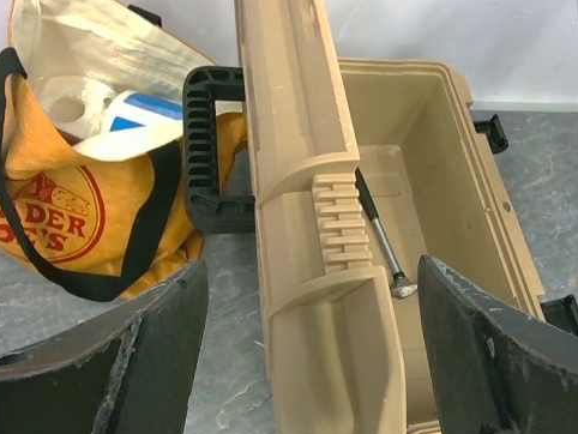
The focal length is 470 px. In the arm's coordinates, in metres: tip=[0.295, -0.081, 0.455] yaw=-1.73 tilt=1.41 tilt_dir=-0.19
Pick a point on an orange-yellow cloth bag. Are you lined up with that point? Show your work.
Orange-yellow cloth bag: at (102, 227)
Spot straight below the gripper: (288, 325)
Gap right in the picture ≈ -0.161 m
Gap up in the picture ≈ 0.179 m
Picture right, in the arm's axes = (cos(yaw), sin(yaw)) = (cos(-1.73), sin(-1.73)) = (-0.159, -0.987)
Picture up, in the arm's axes = (-sin(yaw), cos(yaw)) = (0.987, -0.159)
Move = gap right * picture right + gap up * picture up = -0.161 * (-0.159, -0.987) + 0.179 * (0.987, -0.159) = (0.202, 0.130) m
New position = tip + move = (0.295, -0.081) + (0.202, 0.130) = (0.497, 0.049) m
Length of the move = sqrt(0.202^2 + 0.130^2) = 0.240 m
Lined up (within 0.02 m)? 0.240 >= 0.02, so no
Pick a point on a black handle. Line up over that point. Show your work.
Black handle: at (214, 212)
Spot straight below the gripper: (288, 325)
Gap right in the picture ≈ -0.040 m
Gap up in the picture ≈ 0.100 m
Picture right, in the arm's axes = (cos(yaw), sin(yaw)) = (cos(-1.73), sin(-1.73)) = (-0.159, -0.987)
Picture up, in the arm's axes = (-sin(yaw), cos(yaw)) = (0.987, -0.159)
Move = gap right * picture right + gap up * picture up = -0.040 * (-0.159, -0.987) + 0.100 * (0.987, -0.159) = (0.105, 0.024) m
New position = tip + move = (0.295, -0.081) + (0.105, 0.024) = (0.400, -0.057) m
Length of the move = sqrt(0.105^2 + 0.024^2) = 0.108 m
Lined up before moving (within 0.02 m)? 0.108 >= 0.02, so no
